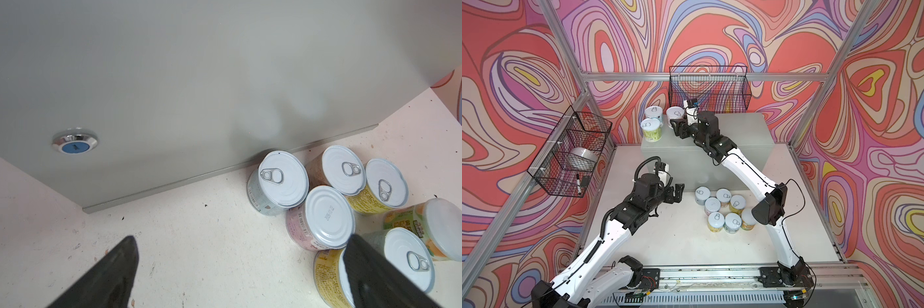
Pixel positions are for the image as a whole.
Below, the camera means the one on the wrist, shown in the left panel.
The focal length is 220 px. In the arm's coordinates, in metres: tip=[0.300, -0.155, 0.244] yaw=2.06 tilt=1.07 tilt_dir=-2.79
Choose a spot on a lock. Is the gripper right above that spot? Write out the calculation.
Lock: at (75, 142)
Going straight down, the gripper lands at: (193, 272)
Offset right in the image ≈ -0.103 m
Offset up in the image ≈ 0.066 m
Image right, in the arm's axes = (cos(yaw), sin(yaw)) = (cos(2.06), sin(2.06)) = (-0.470, 0.883)
Image up, in the arm's axes = (-sin(yaw), cos(yaw)) = (-0.883, -0.470)
Move = offset right × image right + offset up × image up = -0.103 × (-0.470, 0.883) + 0.066 × (-0.883, -0.470) = (-0.010, -0.122) m
Goal = tip + move = (0.300, -0.155) + (-0.010, -0.122) = (0.290, -0.277) m
Distance to move = √((-0.010)² + (-0.122)²) = 0.122 m
Lined up (within 0.02 m)? 0.122 ≥ 0.02, so no
